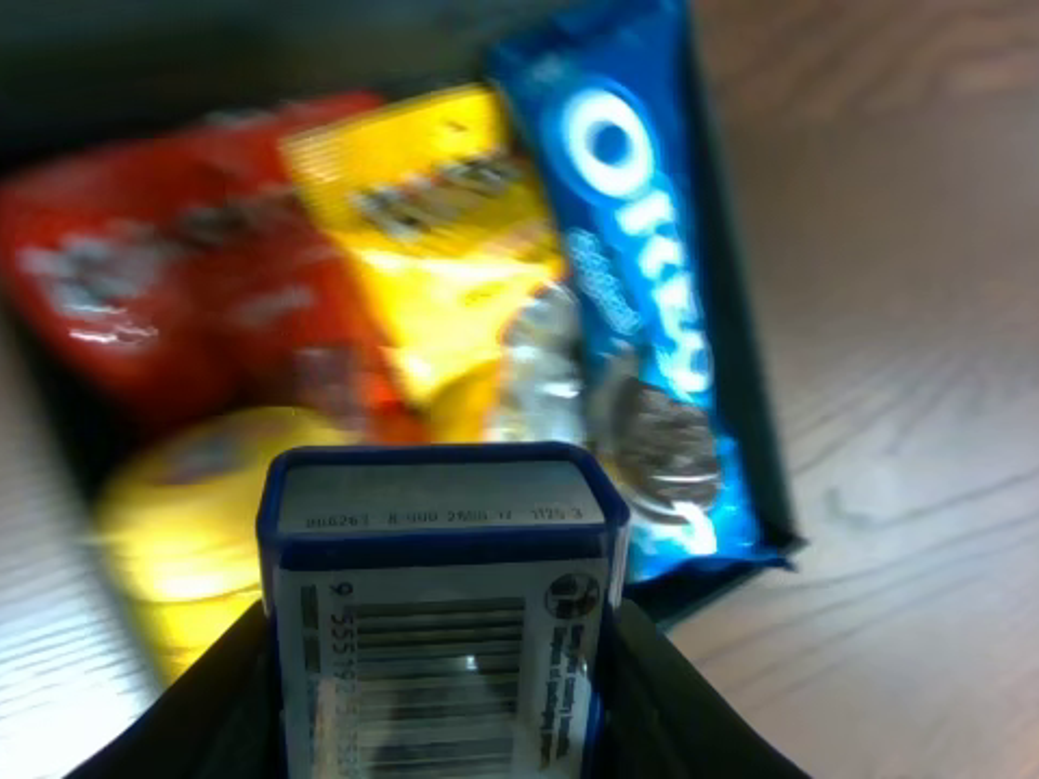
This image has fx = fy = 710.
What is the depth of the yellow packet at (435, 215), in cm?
20.6
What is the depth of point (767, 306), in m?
0.324
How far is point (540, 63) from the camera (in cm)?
19.1
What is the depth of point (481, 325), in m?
0.213
